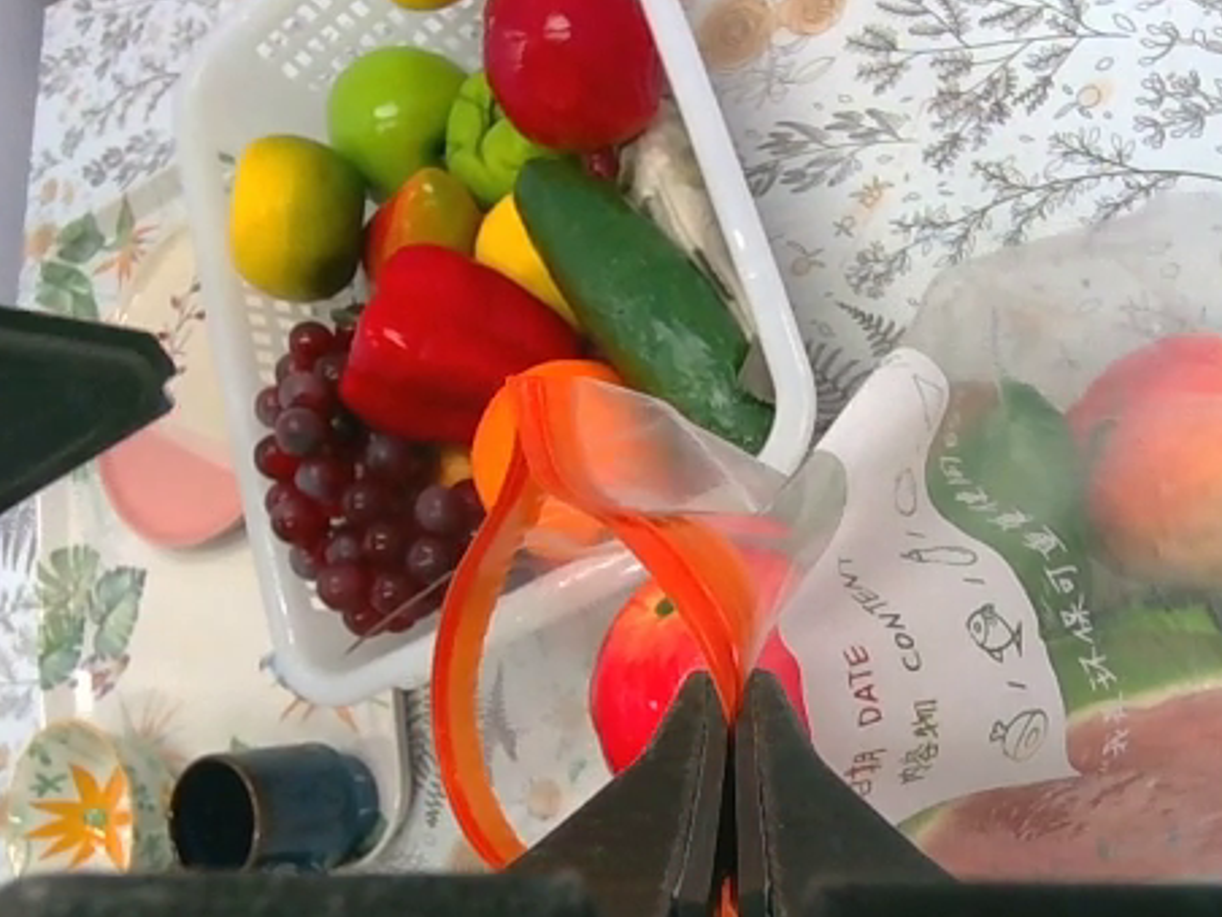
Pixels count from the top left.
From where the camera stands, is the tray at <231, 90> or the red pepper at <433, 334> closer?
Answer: The red pepper
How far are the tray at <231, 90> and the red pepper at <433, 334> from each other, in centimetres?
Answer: 22.7 cm
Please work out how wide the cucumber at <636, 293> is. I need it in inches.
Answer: 1.8 in
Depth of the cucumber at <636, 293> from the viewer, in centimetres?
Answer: 38.0 cm
